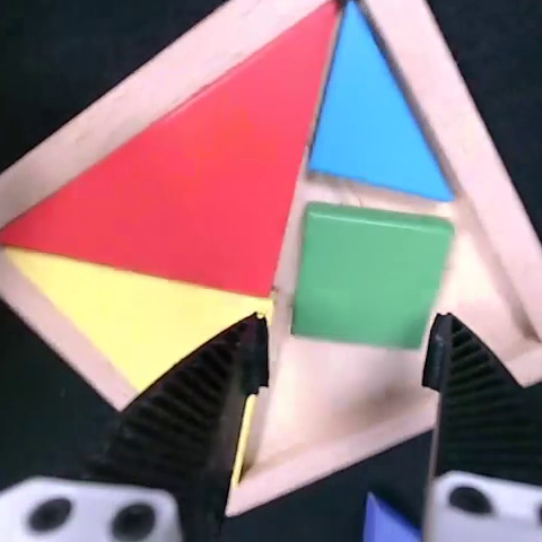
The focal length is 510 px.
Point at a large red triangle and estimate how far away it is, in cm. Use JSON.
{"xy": [183, 203], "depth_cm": 13.2}
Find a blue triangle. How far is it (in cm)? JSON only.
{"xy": [375, 124], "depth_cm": 12.5}
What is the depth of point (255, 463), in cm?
16.8
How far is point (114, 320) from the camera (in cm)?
14.6
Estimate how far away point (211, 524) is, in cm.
8.8
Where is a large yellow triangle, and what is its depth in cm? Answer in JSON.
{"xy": [133, 317], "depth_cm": 14.5}
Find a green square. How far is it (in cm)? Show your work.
Pixel: (370, 272)
Edges: (298, 268), (440, 285)
Size in the image = √((440 - 298)² + (285 - 268)²) = 143 px
Real size ≈ 3.9 cm
Depth = focal length × real size / size in the image = 510 × 3.9 / 143 = 13.9 cm
